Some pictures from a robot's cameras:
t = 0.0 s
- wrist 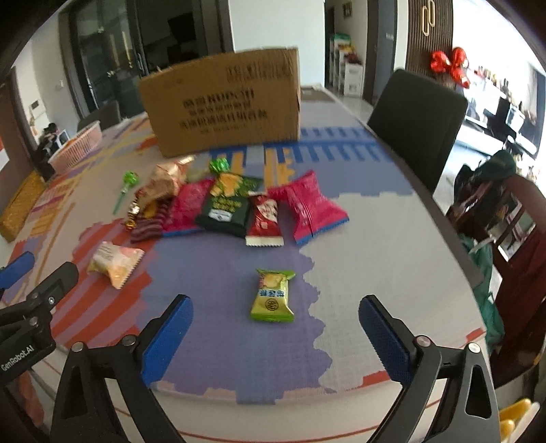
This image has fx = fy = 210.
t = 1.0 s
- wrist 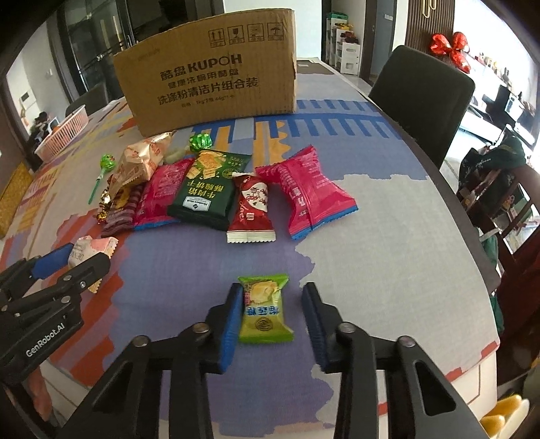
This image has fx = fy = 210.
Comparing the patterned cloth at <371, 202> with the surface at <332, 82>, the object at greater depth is the surface at <332, 82>.
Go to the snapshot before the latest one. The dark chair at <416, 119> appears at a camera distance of 20.0 inches.
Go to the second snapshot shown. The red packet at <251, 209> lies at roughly 5.6 inches from the camera.
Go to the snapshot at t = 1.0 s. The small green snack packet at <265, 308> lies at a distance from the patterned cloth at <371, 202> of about 4.9 inches.
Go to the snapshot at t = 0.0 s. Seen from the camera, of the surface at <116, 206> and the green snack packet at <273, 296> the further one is the surface at <116, 206>.
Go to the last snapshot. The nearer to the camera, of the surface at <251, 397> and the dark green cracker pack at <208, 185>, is the surface at <251, 397>.
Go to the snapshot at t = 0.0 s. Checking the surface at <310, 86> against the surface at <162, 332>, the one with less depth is the surface at <162, 332>.
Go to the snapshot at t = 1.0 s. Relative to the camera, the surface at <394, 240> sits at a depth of 5.7 inches.
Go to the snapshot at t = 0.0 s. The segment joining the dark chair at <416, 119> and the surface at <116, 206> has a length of 32.7 inches.
